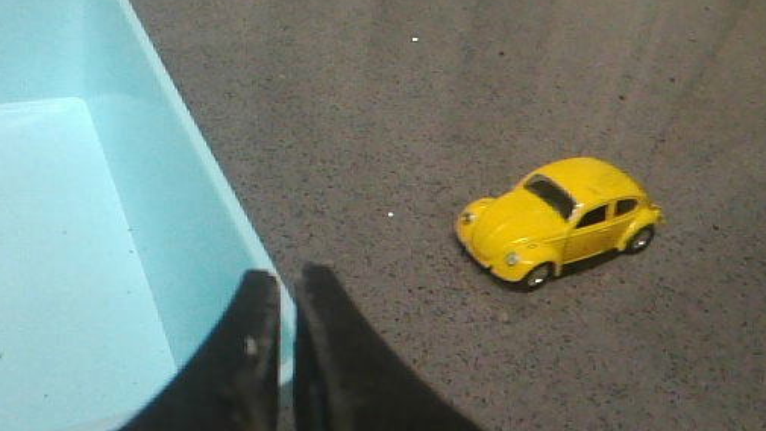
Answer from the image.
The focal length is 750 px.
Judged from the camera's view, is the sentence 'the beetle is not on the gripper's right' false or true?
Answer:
false
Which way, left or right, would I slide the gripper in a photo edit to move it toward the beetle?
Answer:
right
